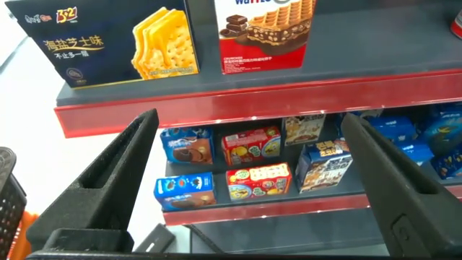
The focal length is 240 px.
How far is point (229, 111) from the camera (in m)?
0.282
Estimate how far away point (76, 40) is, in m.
0.241
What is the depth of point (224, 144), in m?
0.589
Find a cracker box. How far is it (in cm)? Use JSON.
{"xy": [119, 40], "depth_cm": 24.3}
